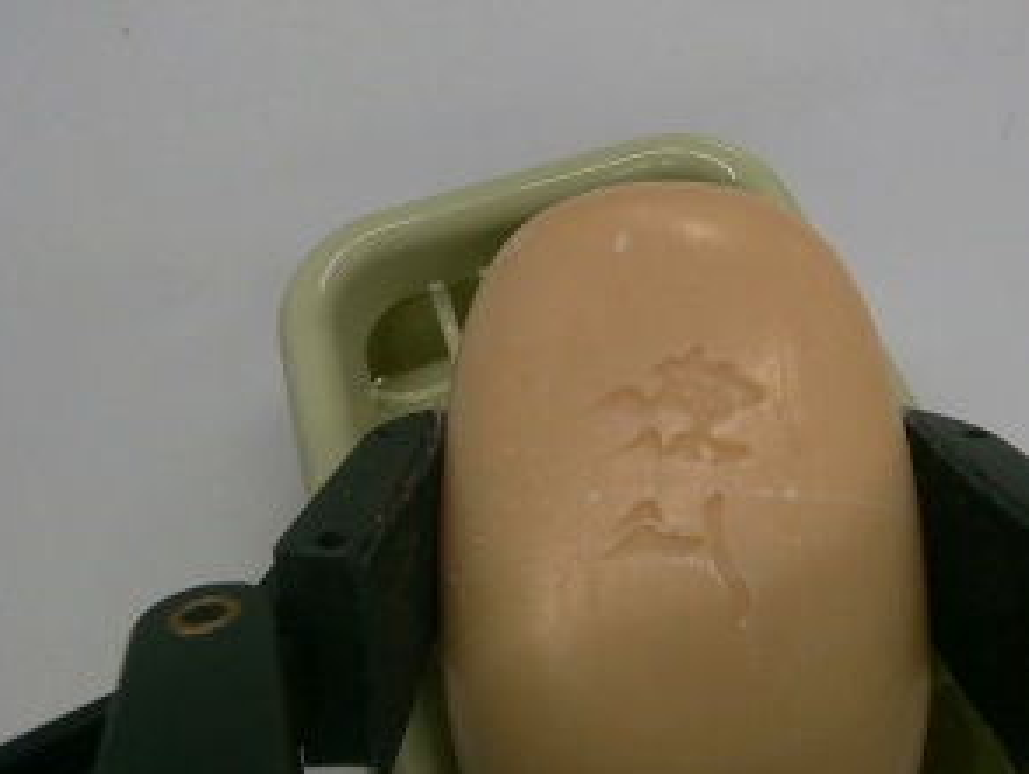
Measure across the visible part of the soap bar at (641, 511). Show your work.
Real span ≈ 5.3 cm
Opposite edges: (442, 511), (915, 511)
Span in pixels = 915 - 442 = 473 px
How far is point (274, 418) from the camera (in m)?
0.14
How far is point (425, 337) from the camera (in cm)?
13.5
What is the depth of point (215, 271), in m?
0.16
